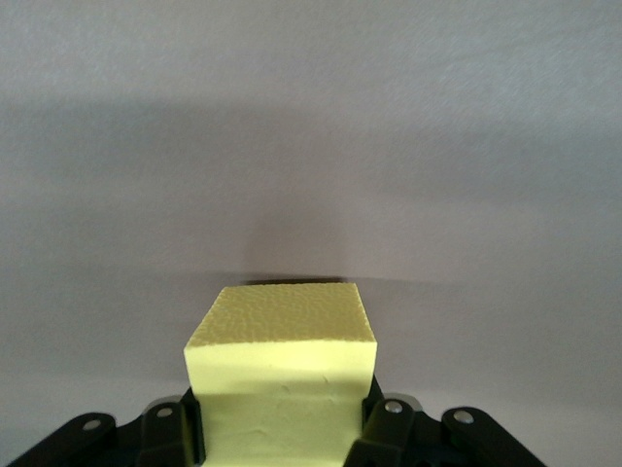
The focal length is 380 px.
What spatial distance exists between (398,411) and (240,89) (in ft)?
0.43

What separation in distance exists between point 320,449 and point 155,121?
0.14m

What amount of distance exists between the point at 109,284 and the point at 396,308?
0.467 ft

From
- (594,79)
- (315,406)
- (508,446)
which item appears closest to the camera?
(508,446)

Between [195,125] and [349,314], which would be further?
[195,125]

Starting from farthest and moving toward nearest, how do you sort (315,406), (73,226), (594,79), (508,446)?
(73,226) → (594,79) → (315,406) → (508,446)

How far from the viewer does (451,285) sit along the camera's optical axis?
0.18 meters

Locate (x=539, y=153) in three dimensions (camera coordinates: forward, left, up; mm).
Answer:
(162, -98, 36)

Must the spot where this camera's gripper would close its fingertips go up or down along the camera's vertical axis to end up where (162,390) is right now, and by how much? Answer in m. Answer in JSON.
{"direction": "down", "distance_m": 0.026}

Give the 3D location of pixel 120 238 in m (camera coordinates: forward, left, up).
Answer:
(0.176, 0.091, -0.002)

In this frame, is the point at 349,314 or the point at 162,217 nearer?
the point at 349,314

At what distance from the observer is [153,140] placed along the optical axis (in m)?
0.16

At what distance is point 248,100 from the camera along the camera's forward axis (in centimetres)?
15.6

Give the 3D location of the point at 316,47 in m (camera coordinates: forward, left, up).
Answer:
(0.149, -0.001, 0.075)

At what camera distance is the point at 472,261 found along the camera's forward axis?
0.586 feet

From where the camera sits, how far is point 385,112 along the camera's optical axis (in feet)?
0.52

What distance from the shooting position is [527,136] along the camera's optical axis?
0.16 metres

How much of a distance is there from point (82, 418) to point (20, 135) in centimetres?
12.7

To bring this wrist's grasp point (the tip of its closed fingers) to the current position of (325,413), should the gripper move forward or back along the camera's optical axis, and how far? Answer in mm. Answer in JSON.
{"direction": "back", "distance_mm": 41}

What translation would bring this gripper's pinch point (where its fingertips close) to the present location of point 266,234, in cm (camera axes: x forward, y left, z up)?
(1.0, 1.1, 6.0)

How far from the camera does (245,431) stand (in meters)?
0.12

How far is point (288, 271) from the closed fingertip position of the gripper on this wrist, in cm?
4.5

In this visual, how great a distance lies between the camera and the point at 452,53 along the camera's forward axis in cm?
15.0

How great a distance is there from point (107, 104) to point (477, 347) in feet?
0.69

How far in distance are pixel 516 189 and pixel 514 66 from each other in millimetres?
51

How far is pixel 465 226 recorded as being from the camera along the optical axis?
0.17 m
